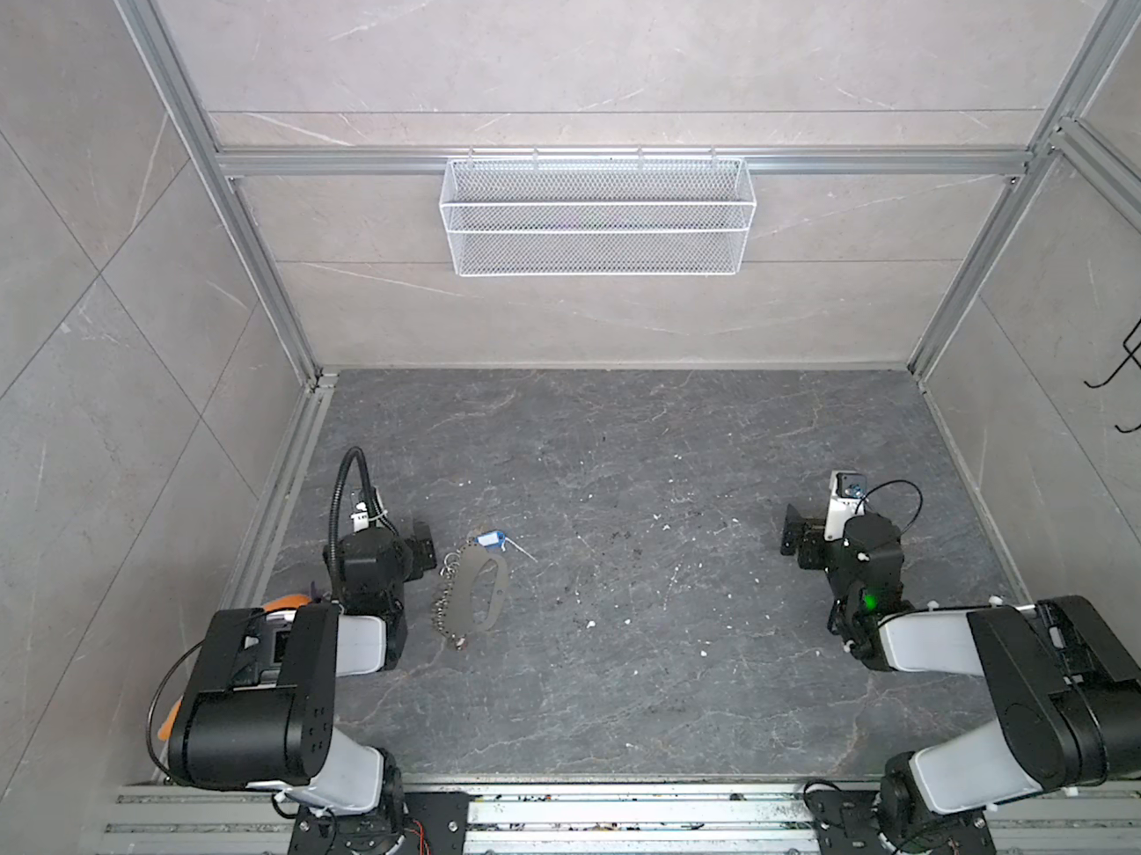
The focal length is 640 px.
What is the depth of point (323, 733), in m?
0.482
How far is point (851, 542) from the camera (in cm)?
73.5
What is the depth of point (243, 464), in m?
1.031
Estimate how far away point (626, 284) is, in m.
1.120
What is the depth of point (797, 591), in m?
0.944
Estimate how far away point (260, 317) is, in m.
1.105
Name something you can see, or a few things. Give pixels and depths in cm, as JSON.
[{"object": "black corrugated cable conduit", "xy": [376, 515], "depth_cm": 81.4}]
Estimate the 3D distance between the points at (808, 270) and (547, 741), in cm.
84.5
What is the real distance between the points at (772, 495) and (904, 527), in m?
0.208
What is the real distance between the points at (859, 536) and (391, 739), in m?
0.629
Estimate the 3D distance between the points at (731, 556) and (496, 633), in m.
0.369
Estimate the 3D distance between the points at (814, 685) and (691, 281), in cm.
66.0
